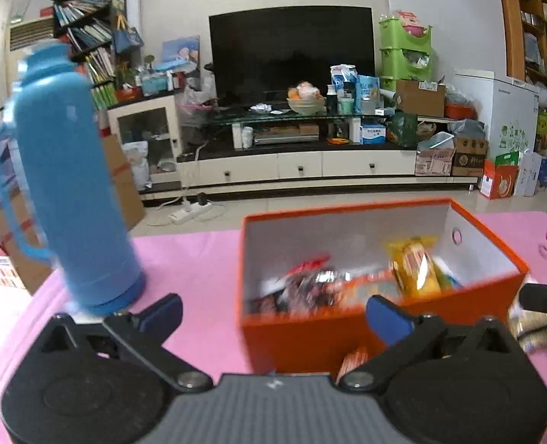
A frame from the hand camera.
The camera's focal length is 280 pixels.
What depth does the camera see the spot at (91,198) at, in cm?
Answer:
29.6 centimetres
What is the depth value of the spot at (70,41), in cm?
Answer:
143.7 centimetres
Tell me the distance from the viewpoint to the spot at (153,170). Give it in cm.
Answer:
172.0 centimetres
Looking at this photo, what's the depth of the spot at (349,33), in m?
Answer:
1.421 metres
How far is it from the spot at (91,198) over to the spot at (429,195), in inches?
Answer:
67.1 inches
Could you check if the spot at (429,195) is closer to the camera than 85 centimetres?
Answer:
Nope
